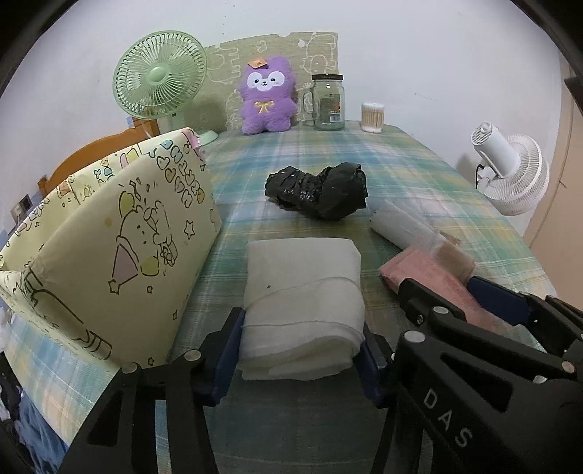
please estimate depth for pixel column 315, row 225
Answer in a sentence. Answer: Along the camera's viewing axis, pixel column 315, row 225 is 0.194 m out.
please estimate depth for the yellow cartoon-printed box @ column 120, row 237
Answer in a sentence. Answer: Looking through the camera, the yellow cartoon-printed box @ column 120, row 237 is about 0.076 m away.
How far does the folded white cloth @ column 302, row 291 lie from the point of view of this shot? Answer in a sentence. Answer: The distance from the camera to the folded white cloth @ column 302, row 291 comes out to 0.097 m.
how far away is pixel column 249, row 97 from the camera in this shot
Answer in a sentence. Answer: Measured from the camera, pixel column 249, row 97 is 0.431 m away.
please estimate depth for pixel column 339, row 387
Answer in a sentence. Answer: Along the camera's viewing axis, pixel column 339, row 387 is 0.098 m out.
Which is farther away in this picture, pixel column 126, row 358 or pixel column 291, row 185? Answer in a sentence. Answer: Between pixel column 126, row 358 and pixel column 291, row 185, the object deeper in the scene is pixel column 291, row 185.
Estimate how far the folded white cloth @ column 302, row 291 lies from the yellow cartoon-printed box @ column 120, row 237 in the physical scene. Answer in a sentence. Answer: A straight line from the yellow cartoon-printed box @ column 120, row 237 to the folded white cloth @ column 302, row 291 would be 0.084 m long.
